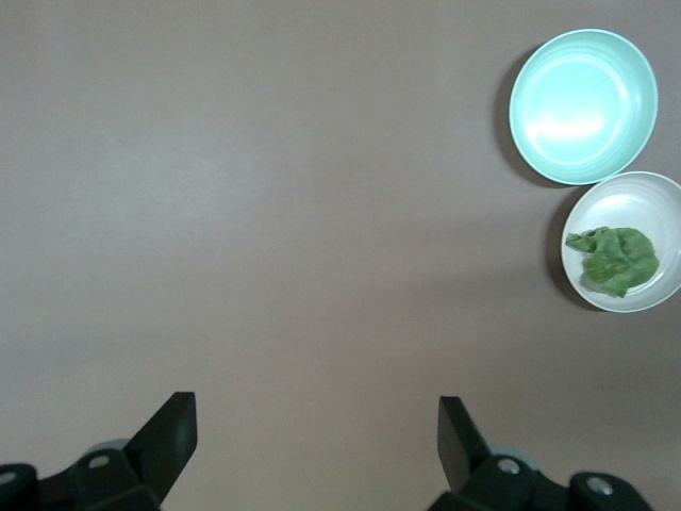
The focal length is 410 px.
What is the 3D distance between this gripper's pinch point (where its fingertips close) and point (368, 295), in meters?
0.435

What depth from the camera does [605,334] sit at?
24.20 inches

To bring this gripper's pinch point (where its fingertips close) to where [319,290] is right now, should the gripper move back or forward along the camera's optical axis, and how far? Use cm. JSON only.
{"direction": "forward", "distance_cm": 43.0}

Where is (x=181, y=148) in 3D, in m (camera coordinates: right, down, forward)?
(-0.222, -0.153, 0.562)

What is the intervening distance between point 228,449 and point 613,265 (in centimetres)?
62.5

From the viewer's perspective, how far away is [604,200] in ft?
1.902

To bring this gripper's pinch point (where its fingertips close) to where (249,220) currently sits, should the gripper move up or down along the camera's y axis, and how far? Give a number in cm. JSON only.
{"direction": "up", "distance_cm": 11.7}

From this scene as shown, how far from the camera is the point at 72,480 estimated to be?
0.326ft

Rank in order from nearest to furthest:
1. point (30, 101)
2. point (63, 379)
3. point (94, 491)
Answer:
point (94, 491)
point (30, 101)
point (63, 379)

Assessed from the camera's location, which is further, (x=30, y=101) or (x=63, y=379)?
(x=63, y=379)

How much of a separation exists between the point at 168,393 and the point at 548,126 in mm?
666

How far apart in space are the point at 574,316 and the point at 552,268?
0.268 feet

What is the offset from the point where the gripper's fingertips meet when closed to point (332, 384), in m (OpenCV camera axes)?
(-0.007, 0.124, 0.451)

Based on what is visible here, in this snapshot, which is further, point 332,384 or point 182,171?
point 332,384

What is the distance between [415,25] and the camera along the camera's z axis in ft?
1.793

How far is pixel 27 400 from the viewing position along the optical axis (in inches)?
23.91

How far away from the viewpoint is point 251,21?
54.1cm

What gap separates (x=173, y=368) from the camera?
0.607m

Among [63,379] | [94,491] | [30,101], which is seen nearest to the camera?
[94,491]

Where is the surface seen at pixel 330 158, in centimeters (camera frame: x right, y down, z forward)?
(-1.9, -14.0, 56.8)

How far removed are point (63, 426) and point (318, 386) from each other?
0.389m

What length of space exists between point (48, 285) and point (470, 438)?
2.145 ft

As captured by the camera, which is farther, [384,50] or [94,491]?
[384,50]

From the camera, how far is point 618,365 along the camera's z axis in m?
0.622

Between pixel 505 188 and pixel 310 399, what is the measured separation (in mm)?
419

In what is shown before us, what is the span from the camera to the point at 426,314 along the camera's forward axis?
1.979 feet

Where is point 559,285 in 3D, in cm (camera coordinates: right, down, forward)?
(31.6, 3.8, 60.2)
